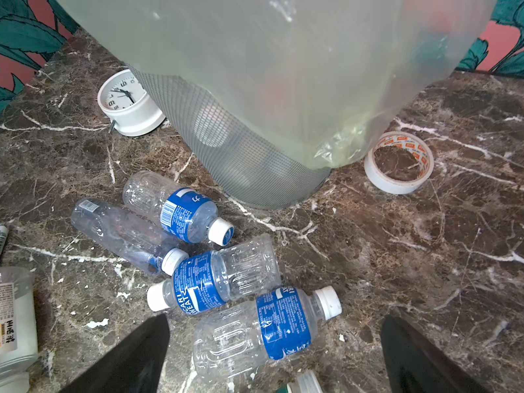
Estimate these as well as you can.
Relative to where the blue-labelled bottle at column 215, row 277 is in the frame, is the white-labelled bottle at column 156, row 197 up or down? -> up
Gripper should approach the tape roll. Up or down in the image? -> up
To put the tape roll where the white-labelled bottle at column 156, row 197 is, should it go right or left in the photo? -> left
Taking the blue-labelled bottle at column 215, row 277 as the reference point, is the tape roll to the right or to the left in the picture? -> right
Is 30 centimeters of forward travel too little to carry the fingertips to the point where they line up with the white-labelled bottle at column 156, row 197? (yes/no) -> No.
